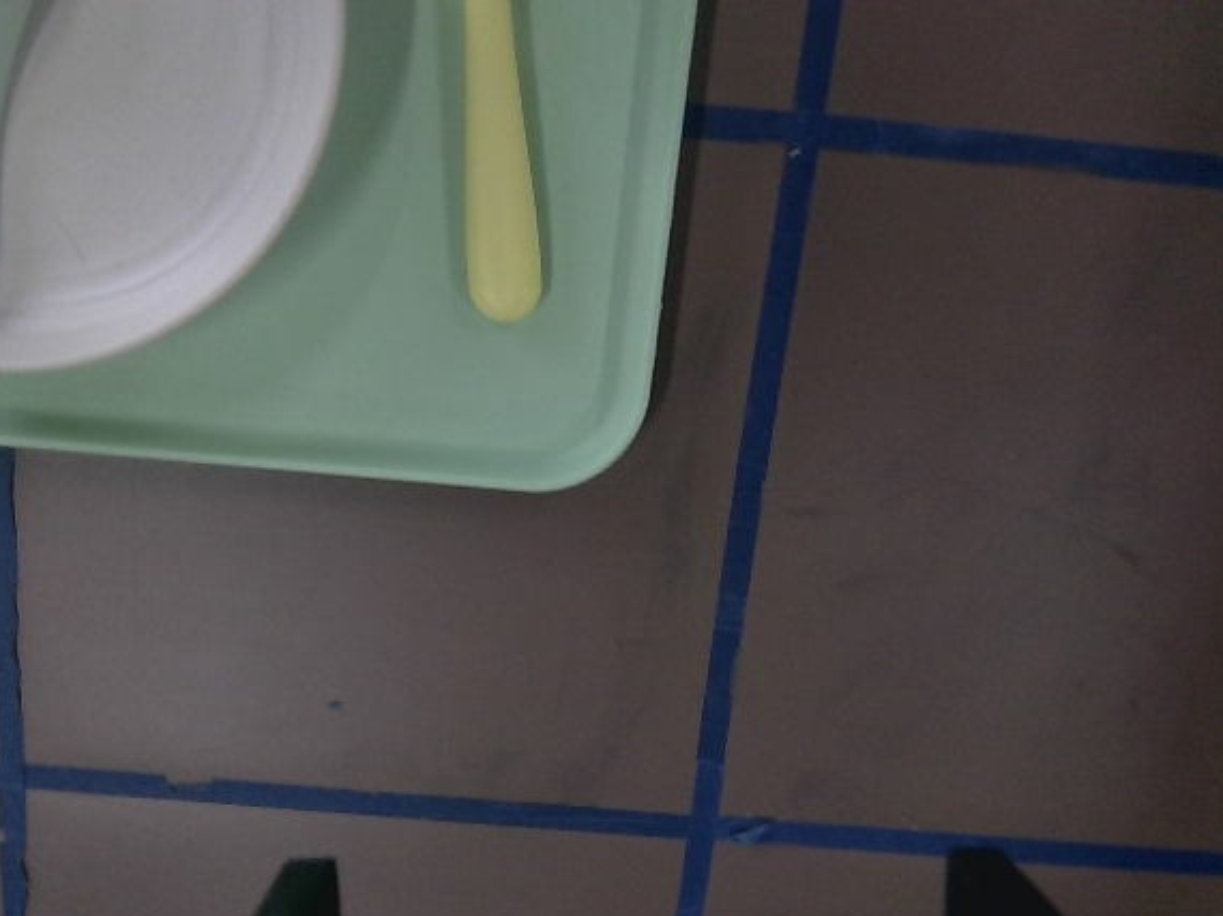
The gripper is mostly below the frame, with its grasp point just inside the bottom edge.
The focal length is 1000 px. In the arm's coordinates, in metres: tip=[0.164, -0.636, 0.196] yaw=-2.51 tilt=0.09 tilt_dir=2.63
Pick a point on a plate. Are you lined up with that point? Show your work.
Plate: at (168, 119)
Spot straight below the gripper: (582, 594)
Offset right in the picture ≈ -0.118 m
Offset up in the picture ≈ 0.150 m
Picture right, in the arm's axes = (cos(yaw), sin(yaw)) = (cos(-2.51), sin(-2.51)) = (-0.807, -0.590)
Picture up, in the arm's axes = (-sin(yaw), cos(yaw)) = (0.590, -0.807)
Move = offset right × picture right + offset up × picture up = -0.118 × (-0.807, -0.590) + 0.150 × (0.590, -0.807) = (0.184, -0.051) m
New position = tip + move = (0.164, -0.636) + (0.184, -0.051) = (0.348, -0.687) m
Length of the move = √(0.184² + (-0.051)²) = 0.191 m
Lined up (within 0.02 m)? 0.191 ≥ 0.02, so no
